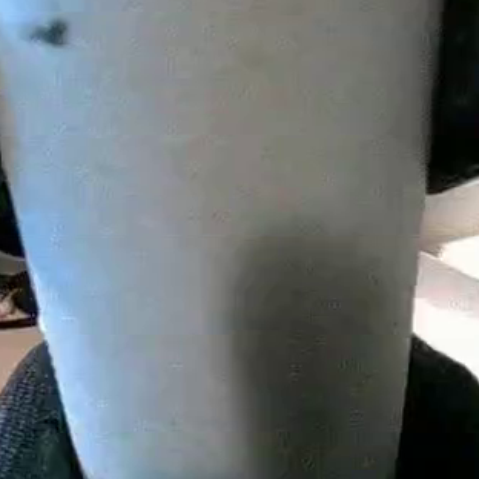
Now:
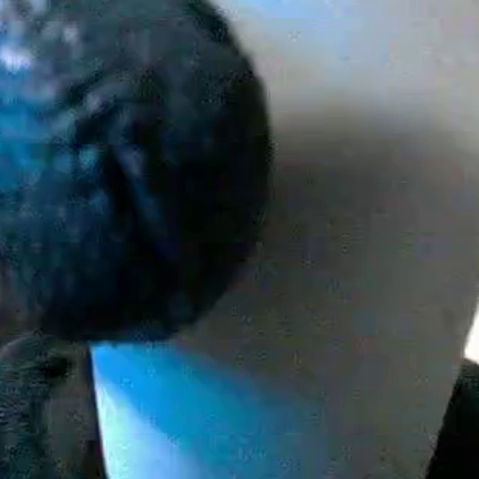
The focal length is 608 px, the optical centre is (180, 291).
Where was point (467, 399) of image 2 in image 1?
on the gripper
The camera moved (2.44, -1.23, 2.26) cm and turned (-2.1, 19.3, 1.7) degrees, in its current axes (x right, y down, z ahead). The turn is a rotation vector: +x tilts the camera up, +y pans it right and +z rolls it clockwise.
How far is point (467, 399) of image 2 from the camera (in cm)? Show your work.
Same point in image 1: it moves with the camera, so can't triangulate
Estimated depth ≈ 7.4 cm
